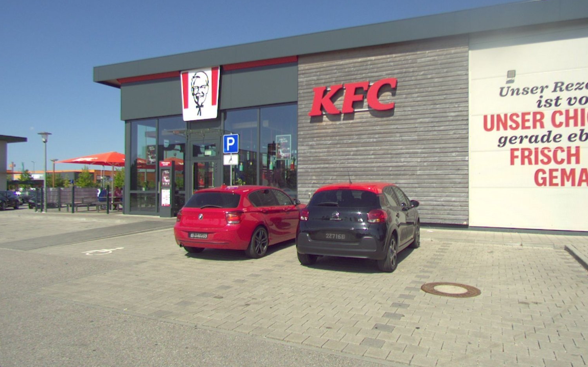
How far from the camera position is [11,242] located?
10532mm

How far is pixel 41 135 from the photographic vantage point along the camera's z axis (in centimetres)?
2096

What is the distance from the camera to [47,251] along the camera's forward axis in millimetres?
9066

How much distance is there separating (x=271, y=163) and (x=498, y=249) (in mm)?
9327

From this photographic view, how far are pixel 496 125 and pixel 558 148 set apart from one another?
1587 millimetres

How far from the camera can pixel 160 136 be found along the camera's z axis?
16716 millimetres

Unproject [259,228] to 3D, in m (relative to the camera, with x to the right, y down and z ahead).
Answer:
(-0.68, 0.86, 7.81)

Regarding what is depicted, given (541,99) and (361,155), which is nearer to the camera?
(541,99)

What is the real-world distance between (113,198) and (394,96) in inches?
575

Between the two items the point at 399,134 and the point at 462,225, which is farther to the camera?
the point at 399,134

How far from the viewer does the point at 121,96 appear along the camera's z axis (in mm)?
17394

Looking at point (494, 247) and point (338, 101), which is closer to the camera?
point (494, 247)

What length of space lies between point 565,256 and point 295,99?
891cm

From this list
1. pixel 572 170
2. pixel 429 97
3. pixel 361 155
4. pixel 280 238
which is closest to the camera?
pixel 280 238

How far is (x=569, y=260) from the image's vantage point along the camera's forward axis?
23.2 ft

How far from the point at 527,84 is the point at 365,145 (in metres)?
4.68

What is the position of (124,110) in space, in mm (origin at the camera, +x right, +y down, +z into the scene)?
(-7426, -3122, 17299)

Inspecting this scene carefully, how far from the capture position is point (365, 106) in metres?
12.3

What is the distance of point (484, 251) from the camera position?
8.22 m

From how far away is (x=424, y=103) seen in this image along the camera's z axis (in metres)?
11.4

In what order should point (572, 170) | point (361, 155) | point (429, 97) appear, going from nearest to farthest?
1. point (572, 170)
2. point (429, 97)
3. point (361, 155)

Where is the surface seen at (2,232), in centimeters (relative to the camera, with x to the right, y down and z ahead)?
(-942, 155, 1290)

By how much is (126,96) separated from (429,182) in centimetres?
1319
